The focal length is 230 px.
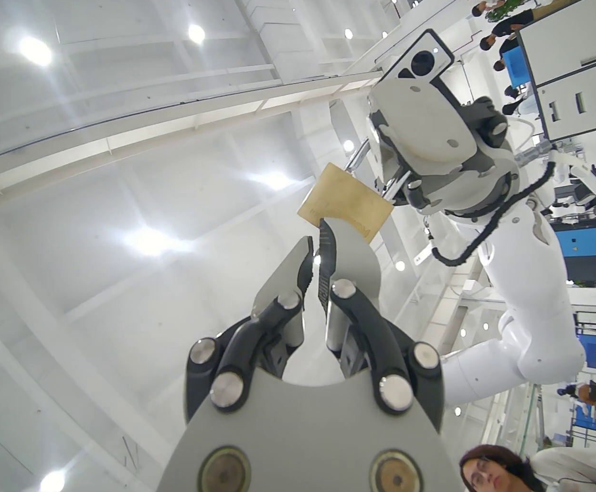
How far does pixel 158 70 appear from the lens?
2930mm

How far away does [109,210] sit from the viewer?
8.760 ft

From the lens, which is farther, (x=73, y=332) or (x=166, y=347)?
(x=166, y=347)

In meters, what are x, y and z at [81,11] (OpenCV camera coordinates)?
(-2.806, -2.999, 2.353)

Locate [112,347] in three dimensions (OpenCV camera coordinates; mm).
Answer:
(-2144, 1178, 2583)

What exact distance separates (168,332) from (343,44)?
20.602 ft

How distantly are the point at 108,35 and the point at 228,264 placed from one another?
3.48m

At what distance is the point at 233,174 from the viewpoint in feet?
11.59

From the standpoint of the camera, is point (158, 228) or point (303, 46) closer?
point (158, 228)

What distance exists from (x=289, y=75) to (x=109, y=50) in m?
2.70

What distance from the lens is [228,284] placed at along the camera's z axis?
11.337ft

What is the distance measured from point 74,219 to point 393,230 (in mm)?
5128

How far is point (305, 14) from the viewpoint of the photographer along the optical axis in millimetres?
4008

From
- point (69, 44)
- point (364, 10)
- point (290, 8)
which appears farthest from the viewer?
point (364, 10)

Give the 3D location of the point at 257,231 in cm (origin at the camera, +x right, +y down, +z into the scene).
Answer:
(-64.3, -25.1, 369.2)

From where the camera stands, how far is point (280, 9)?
12.087 feet

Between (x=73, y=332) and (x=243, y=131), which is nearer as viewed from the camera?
(x=73, y=332)

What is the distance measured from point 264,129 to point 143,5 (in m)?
2.40

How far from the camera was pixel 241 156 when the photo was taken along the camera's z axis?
3.59 m

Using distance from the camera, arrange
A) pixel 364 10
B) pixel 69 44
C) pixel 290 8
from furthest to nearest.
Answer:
pixel 364 10 → pixel 290 8 → pixel 69 44

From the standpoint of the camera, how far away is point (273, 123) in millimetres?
3871

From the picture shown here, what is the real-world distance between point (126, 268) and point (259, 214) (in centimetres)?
194.4

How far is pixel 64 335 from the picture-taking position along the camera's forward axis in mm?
2329
